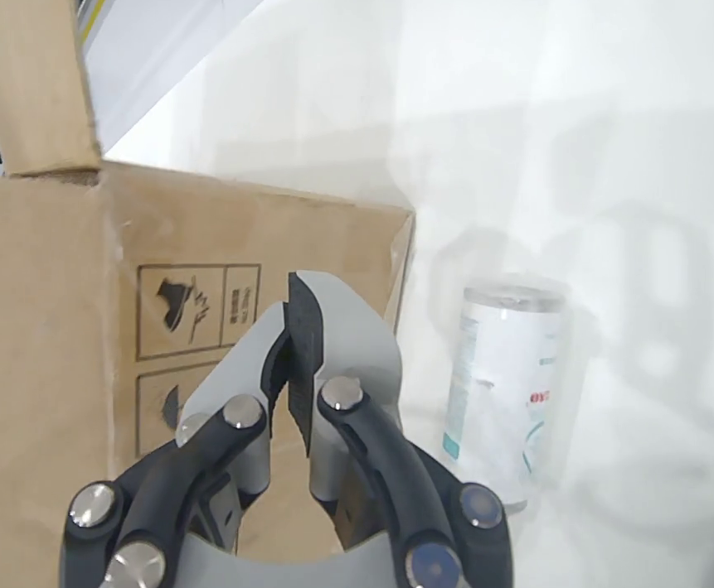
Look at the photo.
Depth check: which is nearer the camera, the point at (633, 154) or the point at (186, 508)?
The closer one is the point at (186, 508).
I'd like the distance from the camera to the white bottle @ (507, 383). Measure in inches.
It's about 6.6 inches away.
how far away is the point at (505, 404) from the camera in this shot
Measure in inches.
6.7 inches, roughly.
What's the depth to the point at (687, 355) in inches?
6.1 inches, roughly.
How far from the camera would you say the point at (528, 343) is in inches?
Looks like 6.5 inches.
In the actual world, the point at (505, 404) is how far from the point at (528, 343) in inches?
Just about 1.1 inches.
